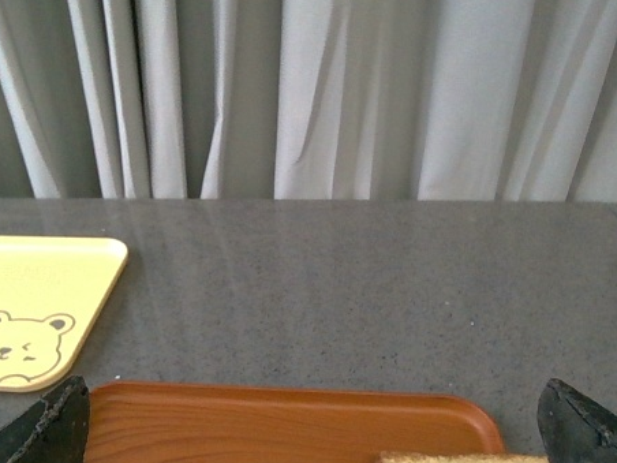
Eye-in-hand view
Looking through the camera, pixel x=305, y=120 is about 25.1 inches away.
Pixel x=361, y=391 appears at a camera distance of 16.5 inches.
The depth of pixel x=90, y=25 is 23.3 inches.
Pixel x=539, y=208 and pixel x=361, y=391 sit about 16.0 inches from each other.
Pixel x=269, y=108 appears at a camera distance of 26.2 inches.
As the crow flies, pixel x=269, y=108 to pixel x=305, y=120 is 2.2 inches.
